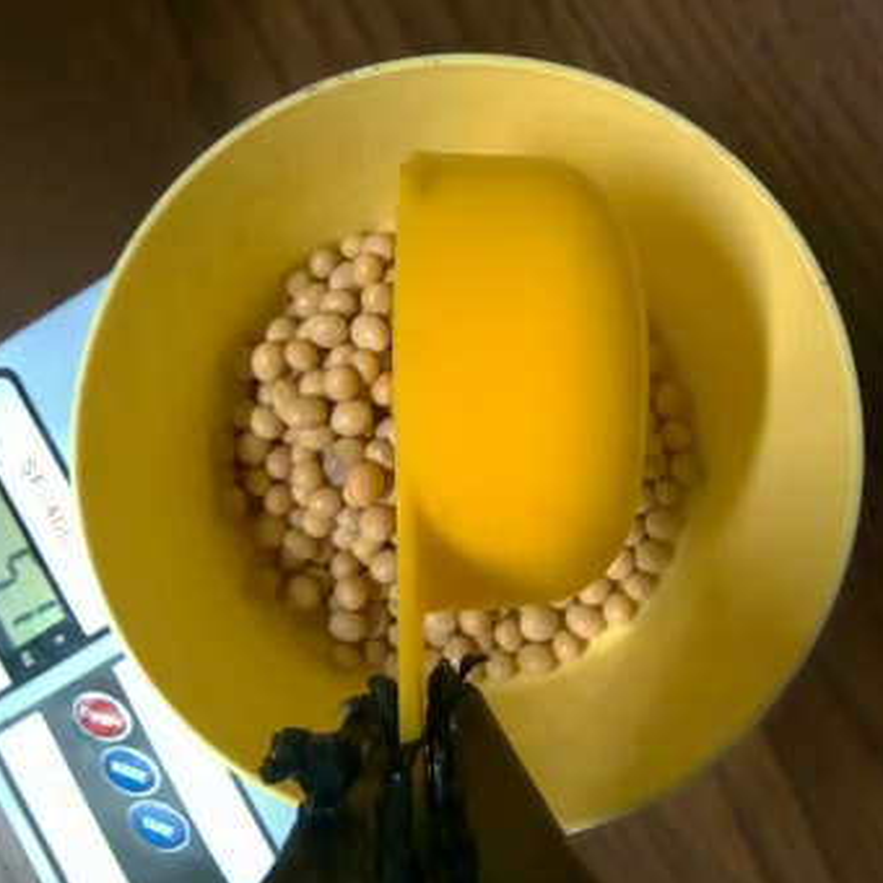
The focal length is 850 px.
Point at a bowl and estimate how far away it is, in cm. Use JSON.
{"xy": [621, 723], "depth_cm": 13.9}
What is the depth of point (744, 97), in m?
0.203
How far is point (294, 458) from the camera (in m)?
0.160
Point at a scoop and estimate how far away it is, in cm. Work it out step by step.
Location: (518, 299)
Opposite edges: (398, 446), (642, 446)
Apparent size = 642 - 398 = 244 px
Physical size ≈ 2.9 cm
Distance from the camera = focal length · physical size / apparent size = 850 · 2.9 / 244 = 10.1 cm
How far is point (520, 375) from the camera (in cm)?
9.2
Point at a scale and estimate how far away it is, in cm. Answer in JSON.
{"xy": [149, 829], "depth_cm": 19.6}
